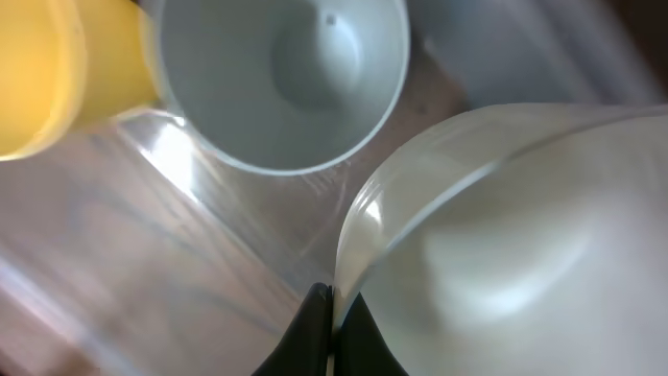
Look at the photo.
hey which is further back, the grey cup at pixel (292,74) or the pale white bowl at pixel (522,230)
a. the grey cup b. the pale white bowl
a.

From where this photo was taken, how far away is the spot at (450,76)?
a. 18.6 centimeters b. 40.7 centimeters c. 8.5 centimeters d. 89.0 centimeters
a.

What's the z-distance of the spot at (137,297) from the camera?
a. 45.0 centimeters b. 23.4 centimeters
b.

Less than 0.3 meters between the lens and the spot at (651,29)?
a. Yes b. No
a.

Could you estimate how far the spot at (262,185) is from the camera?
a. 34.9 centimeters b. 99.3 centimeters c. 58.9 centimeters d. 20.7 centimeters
d.

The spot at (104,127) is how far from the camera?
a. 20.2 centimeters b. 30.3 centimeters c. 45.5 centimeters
a.

